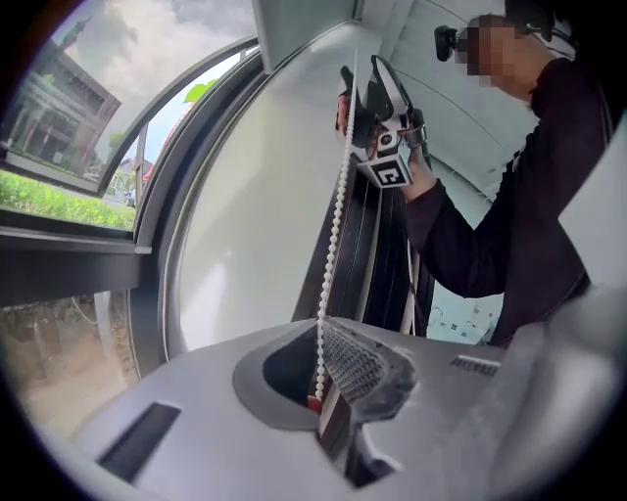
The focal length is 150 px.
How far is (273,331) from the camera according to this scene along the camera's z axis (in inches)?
3.40

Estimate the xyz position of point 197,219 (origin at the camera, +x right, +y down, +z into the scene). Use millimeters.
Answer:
(-208, -53, 220)

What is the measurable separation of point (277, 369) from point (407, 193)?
0.911 ft

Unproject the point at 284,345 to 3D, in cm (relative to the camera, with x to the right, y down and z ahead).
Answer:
(-1.6, 5.2, 7.1)

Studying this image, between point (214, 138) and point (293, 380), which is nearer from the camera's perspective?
point (293, 380)

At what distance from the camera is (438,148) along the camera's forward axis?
1.227 meters

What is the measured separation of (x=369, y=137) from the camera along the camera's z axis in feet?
0.578

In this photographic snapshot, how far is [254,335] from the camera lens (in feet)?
0.262

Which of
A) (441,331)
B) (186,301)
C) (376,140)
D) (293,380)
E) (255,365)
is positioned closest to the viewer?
(255,365)

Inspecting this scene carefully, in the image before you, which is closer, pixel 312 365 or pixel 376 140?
pixel 312 365

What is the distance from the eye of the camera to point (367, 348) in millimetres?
67

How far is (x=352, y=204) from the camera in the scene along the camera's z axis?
0.971 feet

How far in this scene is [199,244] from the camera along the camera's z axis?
21.7 cm

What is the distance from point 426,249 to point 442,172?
2.079 metres

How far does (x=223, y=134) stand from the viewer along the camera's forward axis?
222mm

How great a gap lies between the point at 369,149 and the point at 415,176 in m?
0.091

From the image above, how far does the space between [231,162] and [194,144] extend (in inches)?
3.15

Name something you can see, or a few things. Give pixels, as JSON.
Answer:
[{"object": "chain", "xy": [338, 196]}]
